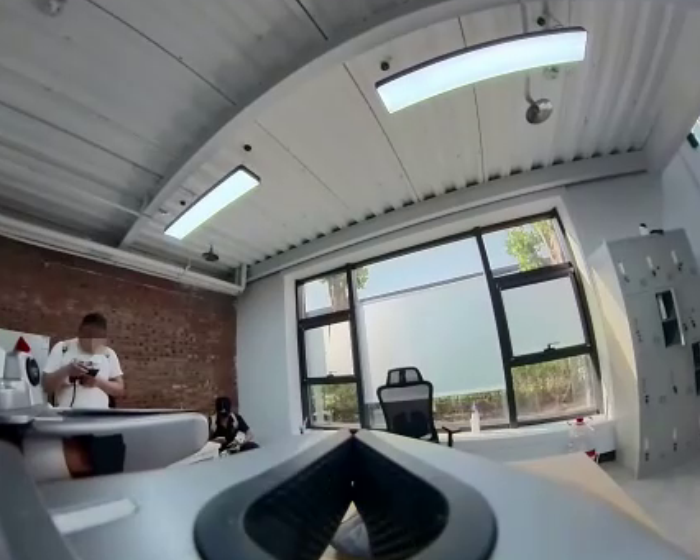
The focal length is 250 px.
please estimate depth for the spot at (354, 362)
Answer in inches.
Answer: Around 113in
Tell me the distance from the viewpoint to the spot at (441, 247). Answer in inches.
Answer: Around 111in
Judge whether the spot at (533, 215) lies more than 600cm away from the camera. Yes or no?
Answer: No
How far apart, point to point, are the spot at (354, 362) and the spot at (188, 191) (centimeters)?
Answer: Around 255cm
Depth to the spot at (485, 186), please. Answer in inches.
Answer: Around 91in
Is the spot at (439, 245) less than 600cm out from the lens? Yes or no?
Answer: Yes
